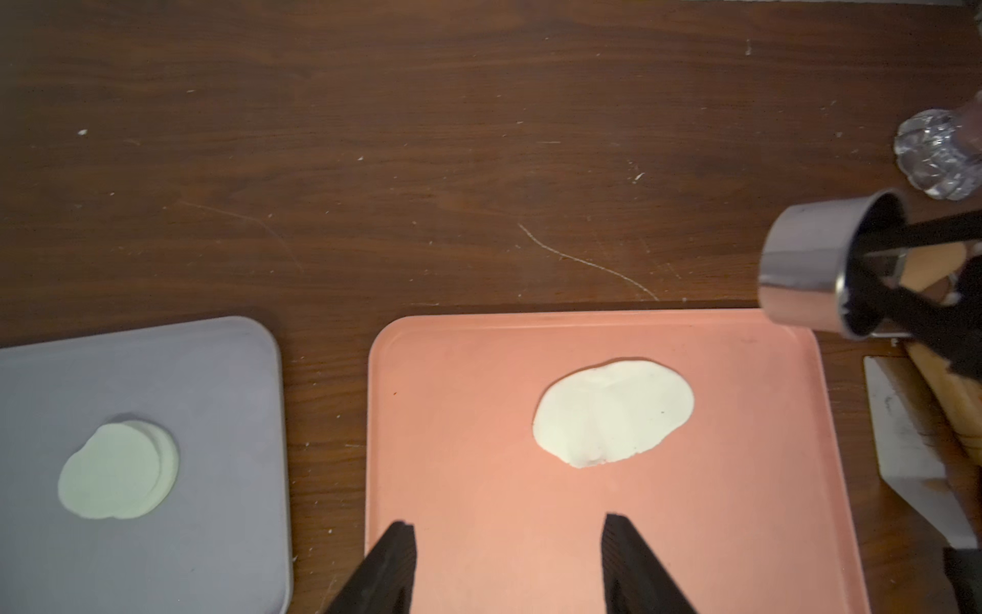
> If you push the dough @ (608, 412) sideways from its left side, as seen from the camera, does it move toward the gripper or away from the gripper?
away from the gripper
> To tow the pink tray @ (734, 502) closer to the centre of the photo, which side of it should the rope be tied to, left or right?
left
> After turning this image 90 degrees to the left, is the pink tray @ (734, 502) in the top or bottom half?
top
